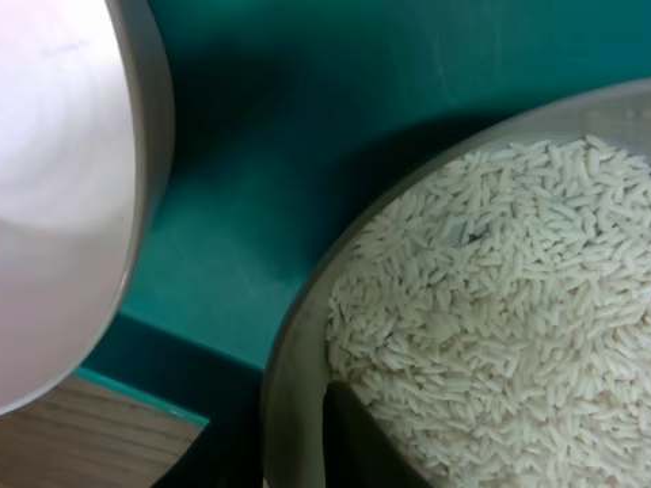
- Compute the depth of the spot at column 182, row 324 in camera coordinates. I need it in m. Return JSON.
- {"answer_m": 0.126}
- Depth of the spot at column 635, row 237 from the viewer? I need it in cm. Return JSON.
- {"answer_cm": 11.4}
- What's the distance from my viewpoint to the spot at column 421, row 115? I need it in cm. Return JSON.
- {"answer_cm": 10.7}
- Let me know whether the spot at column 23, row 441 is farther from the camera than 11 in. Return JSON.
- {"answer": false}
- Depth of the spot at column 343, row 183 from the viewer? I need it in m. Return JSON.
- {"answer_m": 0.113}
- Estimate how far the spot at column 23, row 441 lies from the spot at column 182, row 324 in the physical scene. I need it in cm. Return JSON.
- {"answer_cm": 8.3}
